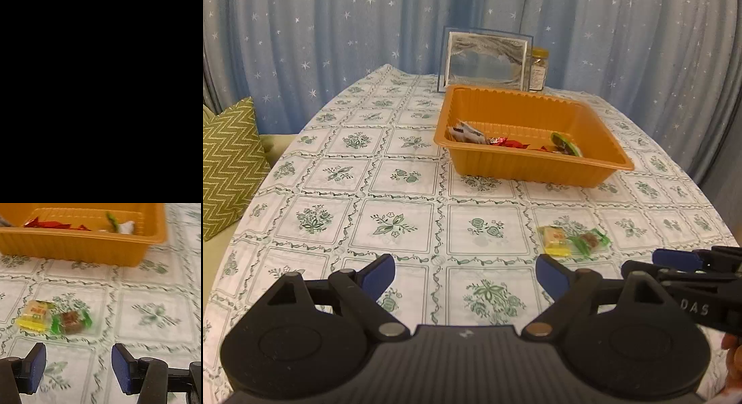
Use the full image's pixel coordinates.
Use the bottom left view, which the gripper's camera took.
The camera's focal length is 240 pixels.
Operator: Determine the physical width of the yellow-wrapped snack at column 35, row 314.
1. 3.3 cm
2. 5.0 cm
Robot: 1
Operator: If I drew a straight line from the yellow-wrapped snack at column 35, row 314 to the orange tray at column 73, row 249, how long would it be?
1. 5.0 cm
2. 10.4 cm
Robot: 2
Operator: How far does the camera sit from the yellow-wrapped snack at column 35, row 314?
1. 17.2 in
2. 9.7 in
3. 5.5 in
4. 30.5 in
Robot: 2
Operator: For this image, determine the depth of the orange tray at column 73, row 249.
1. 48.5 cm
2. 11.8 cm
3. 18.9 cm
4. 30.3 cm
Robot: 4
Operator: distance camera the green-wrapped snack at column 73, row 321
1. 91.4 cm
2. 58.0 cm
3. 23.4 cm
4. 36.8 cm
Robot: 3
